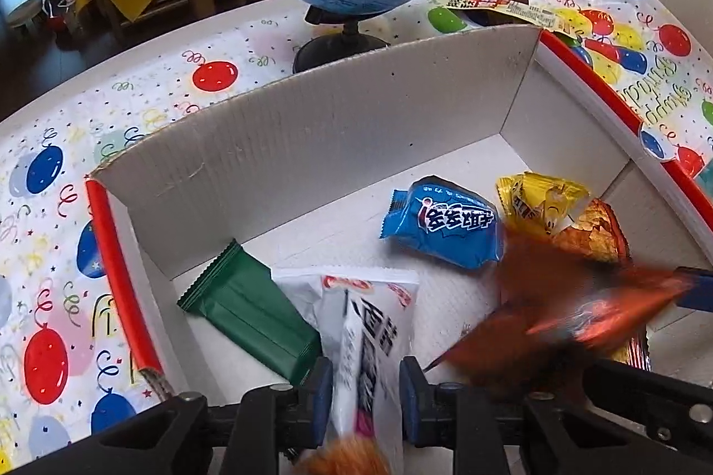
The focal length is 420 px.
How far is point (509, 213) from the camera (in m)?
0.28
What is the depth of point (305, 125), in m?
0.21
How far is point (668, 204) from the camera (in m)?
0.20
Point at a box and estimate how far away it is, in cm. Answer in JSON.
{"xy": [294, 167], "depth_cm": 22.8}
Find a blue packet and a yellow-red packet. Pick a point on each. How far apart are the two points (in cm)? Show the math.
Blue packet: at (436, 217), depth: about 23.0 cm
Yellow-red packet: at (535, 202), depth: about 24.3 cm
Difference in the image plane: about 6.7 cm
Depth difference = 24.3 - 23.0 = 1.3 cm
Straight-line distance = sqrt(difference in the image plane^2 + depth difference^2) = sqrt(6.7^2 + 1.3^2) = 6.8 cm
